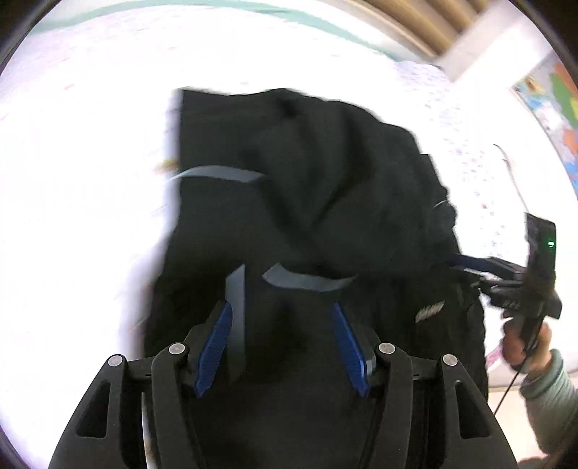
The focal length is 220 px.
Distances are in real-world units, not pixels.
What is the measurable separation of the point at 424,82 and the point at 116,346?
3.412 ft

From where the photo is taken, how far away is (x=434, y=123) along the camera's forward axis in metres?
0.547

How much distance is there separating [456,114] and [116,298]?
3.255ft

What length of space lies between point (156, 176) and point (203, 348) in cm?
21.3

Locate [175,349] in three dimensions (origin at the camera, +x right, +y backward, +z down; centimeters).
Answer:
(-4.2, -7.2, 4.1)

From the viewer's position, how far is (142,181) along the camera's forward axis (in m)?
0.205

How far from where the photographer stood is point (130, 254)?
6.95 inches

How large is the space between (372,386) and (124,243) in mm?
224

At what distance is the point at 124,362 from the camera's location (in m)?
0.060

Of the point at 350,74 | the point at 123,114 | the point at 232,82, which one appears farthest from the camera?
the point at 350,74

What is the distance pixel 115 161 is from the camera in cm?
19.5

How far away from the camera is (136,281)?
169mm

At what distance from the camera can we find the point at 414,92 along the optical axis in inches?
22.17

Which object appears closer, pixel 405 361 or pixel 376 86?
pixel 405 361

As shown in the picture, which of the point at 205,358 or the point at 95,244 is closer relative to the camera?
the point at 205,358

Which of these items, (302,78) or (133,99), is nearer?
(133,99)

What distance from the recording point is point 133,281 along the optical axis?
0.551 feet

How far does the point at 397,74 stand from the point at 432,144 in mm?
338

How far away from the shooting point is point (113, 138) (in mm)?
200

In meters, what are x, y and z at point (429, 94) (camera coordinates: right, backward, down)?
(0.524, -0.545, -0.543)

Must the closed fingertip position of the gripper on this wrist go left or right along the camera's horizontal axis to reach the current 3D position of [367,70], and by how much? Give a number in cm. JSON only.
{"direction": "right", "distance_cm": 26.2}

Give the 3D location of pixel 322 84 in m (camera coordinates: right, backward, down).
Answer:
(0.085, -0.404, -0.359)

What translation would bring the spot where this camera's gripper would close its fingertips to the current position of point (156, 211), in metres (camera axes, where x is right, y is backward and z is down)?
(-0.132, -0.072, -0.068)

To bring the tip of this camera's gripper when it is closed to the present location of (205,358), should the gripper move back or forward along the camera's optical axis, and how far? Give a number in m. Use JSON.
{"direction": "back", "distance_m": 0.057}

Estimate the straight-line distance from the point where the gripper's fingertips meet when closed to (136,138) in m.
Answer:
0.266

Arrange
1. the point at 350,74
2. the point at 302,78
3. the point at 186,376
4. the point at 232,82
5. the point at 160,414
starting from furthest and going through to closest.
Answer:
1. the point at 350,74
2. the point at 302,78
3. the point at 232,82
4. the point at 186,376
5. the point at 160,414

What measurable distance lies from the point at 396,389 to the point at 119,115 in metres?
0.382
